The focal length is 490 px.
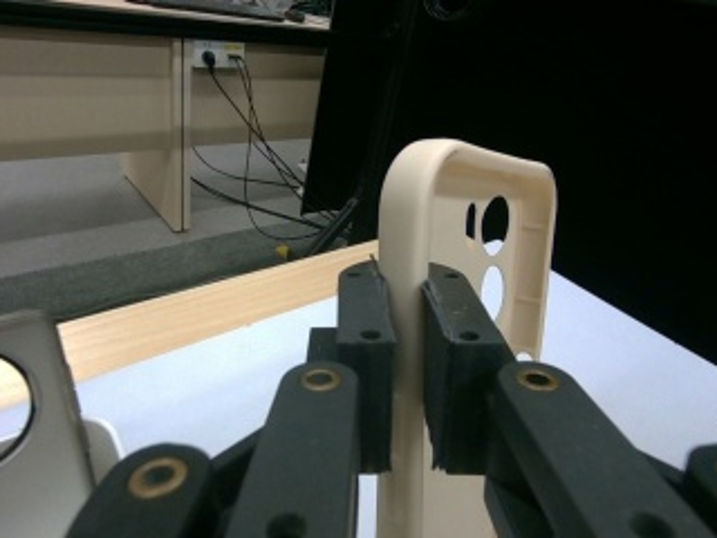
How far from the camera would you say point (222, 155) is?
2.338 metres

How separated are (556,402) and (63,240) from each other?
1879 millimetres

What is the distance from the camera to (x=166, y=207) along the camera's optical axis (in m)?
1.789

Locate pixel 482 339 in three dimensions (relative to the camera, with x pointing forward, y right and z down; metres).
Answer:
(0.077, 0.020, 0.011)

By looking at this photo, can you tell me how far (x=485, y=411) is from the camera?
0.078m

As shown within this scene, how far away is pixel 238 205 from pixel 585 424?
208.0cm

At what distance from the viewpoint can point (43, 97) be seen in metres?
1.332

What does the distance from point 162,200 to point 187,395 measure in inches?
62.84

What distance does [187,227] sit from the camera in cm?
180.5

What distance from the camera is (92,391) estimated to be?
1.169 ft

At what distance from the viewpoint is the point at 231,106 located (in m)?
1.633

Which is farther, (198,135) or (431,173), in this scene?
(198,135)

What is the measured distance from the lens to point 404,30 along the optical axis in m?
1.329

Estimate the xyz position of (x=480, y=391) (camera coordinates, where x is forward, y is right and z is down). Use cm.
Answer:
(7.8, 2.0, 2.0)

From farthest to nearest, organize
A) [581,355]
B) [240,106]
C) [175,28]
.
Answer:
[240,106]
[175,28]
[581,355]

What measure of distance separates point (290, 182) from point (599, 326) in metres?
1.600

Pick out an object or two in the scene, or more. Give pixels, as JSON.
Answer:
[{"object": "beige phone case", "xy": [467, 225]}]

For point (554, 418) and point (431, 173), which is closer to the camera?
point (554, 418)
